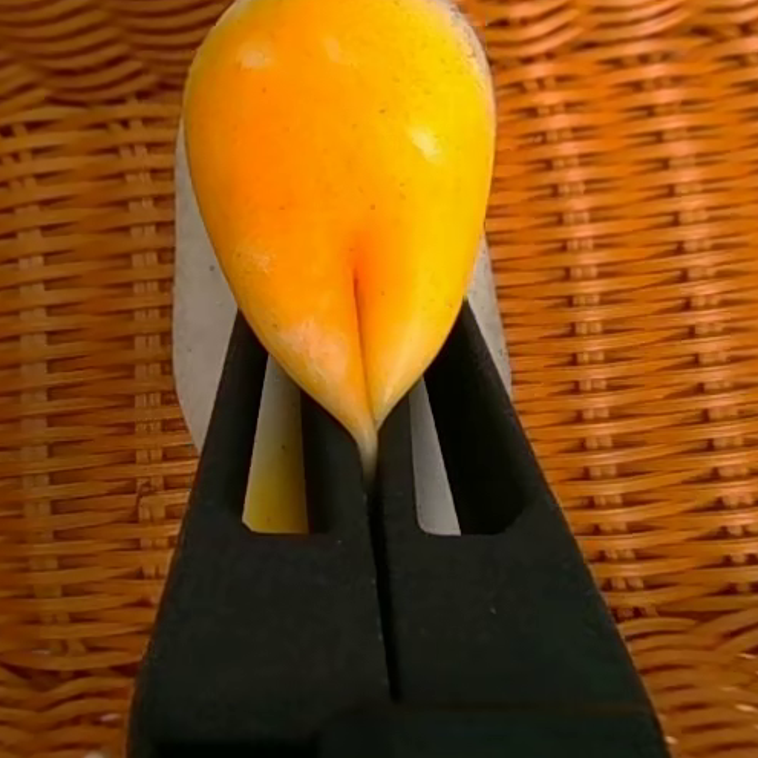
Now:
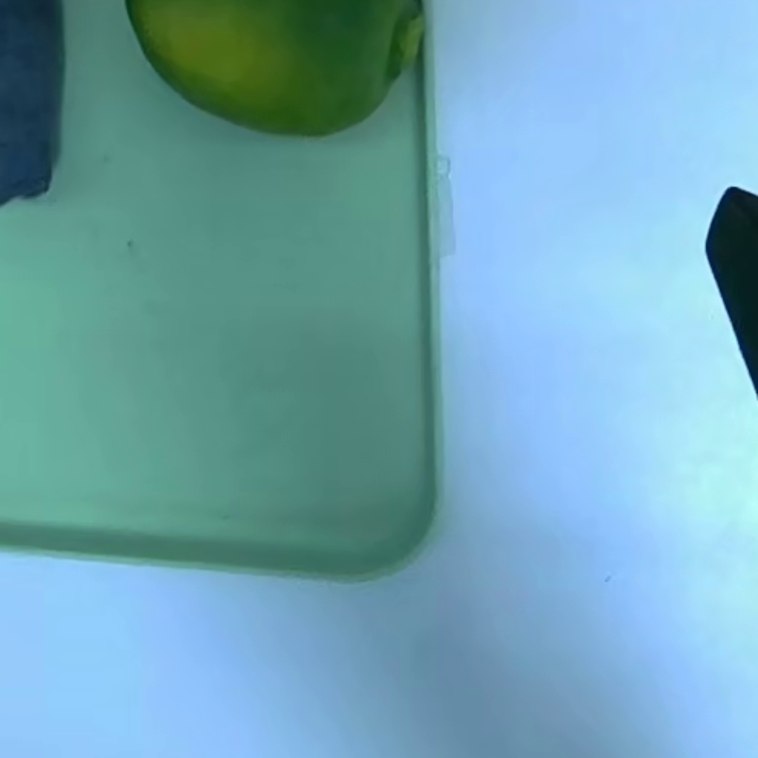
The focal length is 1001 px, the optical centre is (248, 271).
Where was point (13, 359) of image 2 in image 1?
out of view
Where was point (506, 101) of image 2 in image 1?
out of view
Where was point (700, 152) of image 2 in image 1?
out of view
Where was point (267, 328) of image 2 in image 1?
out of view
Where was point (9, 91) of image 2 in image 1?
out of view
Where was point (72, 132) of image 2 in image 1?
out of view
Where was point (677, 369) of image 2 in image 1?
out of view
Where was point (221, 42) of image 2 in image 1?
out of view
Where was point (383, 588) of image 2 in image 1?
out of view
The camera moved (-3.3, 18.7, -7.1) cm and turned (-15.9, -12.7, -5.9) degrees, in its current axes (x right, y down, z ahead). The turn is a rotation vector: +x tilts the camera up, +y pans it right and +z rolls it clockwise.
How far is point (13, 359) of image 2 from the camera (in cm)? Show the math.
Match in image 1: out of view, so can't triangulate
Depth ≈ 37.2 cm
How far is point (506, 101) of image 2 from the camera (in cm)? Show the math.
Match in image 1: out of view, so can't triangulate
Depth ≈ 32.4 cm
